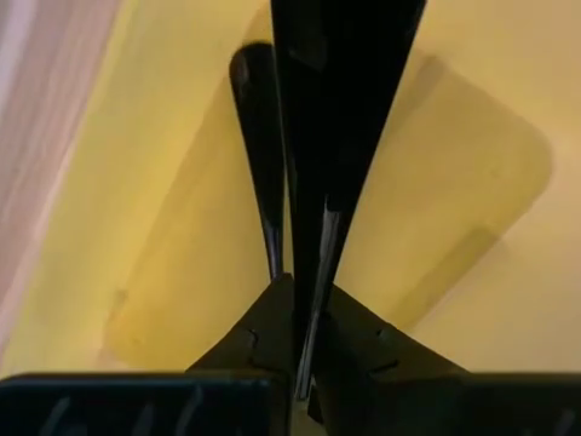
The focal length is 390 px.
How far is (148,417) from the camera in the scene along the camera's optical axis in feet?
0.114

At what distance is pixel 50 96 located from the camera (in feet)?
0.401

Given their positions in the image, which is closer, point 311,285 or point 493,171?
point 311,285

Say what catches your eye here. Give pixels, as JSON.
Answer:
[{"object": "black utensil", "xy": [341, 109]}]

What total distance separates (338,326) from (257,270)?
7.7 centimetres

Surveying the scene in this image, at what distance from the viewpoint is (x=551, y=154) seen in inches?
5.09

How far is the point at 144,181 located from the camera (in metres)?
0.134

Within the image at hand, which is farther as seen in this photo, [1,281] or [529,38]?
[1,281]

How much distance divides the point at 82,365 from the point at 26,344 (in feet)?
0.088

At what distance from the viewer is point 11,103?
0.404ft

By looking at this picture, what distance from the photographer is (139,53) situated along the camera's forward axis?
0.384 feet

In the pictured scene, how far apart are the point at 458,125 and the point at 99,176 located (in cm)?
12.0

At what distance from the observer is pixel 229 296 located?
0.505ft

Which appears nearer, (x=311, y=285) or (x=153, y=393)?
(x=153, y=393)

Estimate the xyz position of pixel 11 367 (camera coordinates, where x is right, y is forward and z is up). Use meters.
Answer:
(-0.131, 0.174, -0.070)

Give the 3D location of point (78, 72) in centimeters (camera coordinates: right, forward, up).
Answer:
(-6.7, 11.9, 4.6)

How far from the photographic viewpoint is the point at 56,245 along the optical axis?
145mm
